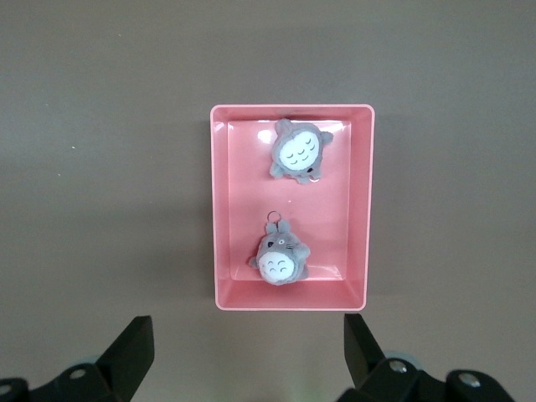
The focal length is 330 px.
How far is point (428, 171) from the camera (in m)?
0.579
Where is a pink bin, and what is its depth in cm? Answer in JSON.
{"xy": [327, 211], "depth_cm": 59.5}
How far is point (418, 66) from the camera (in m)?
0.552
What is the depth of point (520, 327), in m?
0.622
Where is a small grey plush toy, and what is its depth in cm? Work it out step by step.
Pixel: (298, 146)
Endpoints: (294, 177), (306, 123)
Size in pixels = √((306 - 294)² + (177 - 123)²) = 55 px
Physical size ≈ 9.0 cm
Distance = focal length × physical size / size in pixels = 330 × 9.0 / 55 = 54.0 cm
